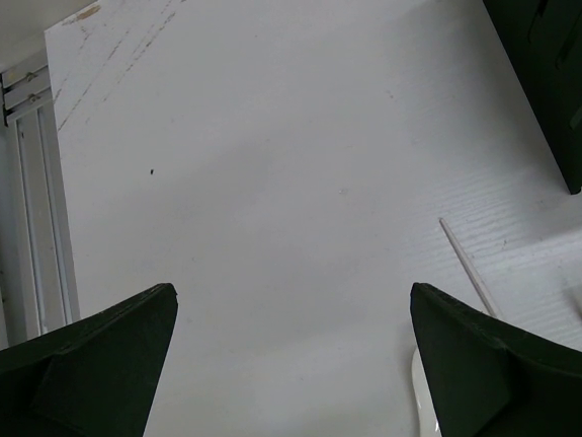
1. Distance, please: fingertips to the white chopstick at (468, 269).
15.9 centimetres.
